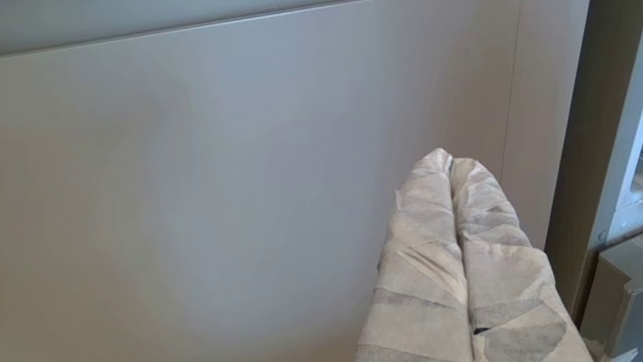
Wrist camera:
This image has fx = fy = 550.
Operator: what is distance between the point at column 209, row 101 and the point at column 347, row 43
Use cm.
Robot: 9.1
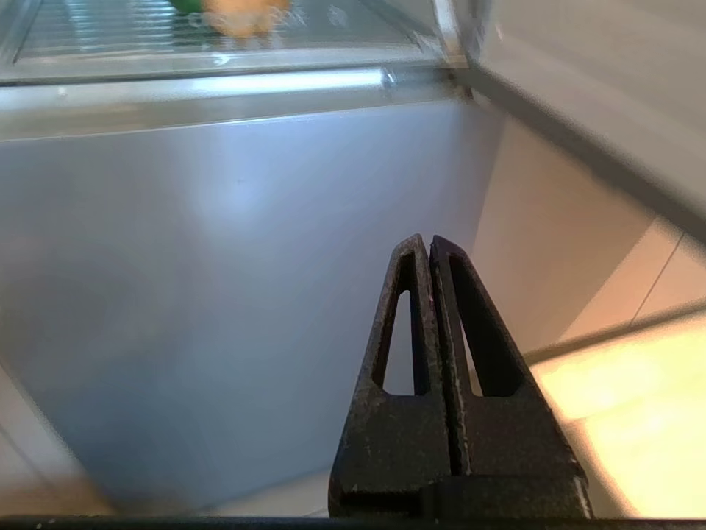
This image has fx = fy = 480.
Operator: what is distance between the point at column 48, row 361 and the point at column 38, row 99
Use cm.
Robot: 29.2
